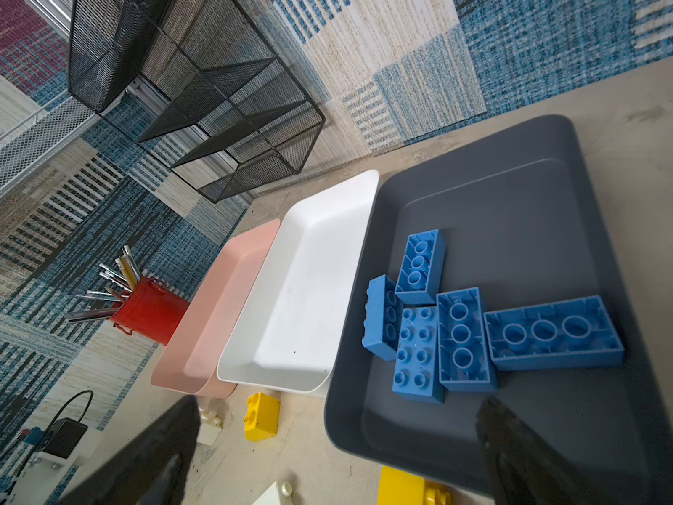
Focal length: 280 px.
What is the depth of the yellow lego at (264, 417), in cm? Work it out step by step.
Actual span: about 3.3 cm
Edges: (245, 415), (278, 419)
Span in the image = sqrt((278 - 245)^2 + (419 - 415)^2) = 33 px
Distance = focal length * actual span / span in the image = 280 * 3.3 / 33 = 28.0 cm
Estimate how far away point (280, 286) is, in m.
0.43
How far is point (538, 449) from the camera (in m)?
0.07
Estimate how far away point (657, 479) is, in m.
0.13
